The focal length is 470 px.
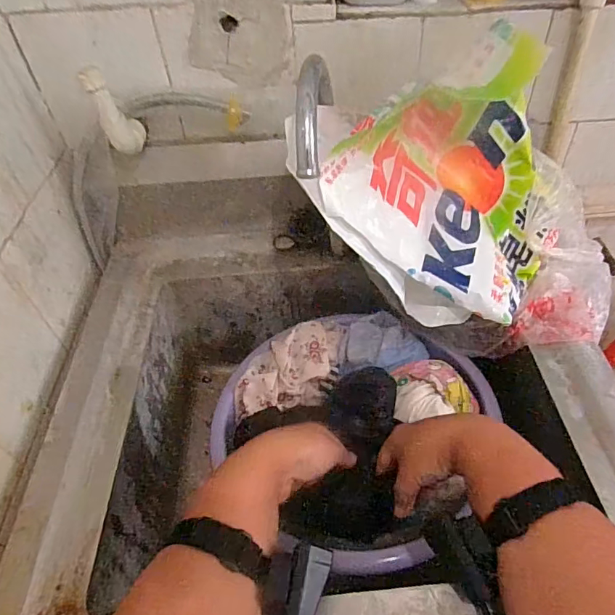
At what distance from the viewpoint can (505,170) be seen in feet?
1.841

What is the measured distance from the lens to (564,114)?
613 millimetres

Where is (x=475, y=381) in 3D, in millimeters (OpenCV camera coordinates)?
(210, 92, 567)

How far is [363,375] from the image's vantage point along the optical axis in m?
0.578

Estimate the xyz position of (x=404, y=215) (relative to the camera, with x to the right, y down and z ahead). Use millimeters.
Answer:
(112, -103, 538)

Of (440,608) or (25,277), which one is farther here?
(25,277)

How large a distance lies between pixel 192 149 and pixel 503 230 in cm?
41.3

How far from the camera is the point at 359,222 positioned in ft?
1.702

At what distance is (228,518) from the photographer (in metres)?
0.346

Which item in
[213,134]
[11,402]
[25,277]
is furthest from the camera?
[213,134]

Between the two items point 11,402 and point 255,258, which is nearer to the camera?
point 11,402

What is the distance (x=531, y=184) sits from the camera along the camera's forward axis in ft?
1.798

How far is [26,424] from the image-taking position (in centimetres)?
50.2

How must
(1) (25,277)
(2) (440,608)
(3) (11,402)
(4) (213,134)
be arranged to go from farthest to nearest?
(4) (213,134) → (1) (25,277) → (3) (11,402) → (2) (440,608)

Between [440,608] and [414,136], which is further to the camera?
[414,136]

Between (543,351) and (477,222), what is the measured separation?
6.60 inches

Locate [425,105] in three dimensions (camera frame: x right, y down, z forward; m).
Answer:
(0.135, -0.226, 0.546)

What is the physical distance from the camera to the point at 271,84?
605mm

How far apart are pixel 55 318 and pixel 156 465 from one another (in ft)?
0.690

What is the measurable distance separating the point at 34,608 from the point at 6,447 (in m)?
0.158

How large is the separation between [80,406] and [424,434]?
0.350 meters

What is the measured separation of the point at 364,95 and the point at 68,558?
58.9 cm

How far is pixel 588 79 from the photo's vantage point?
1.933 ft
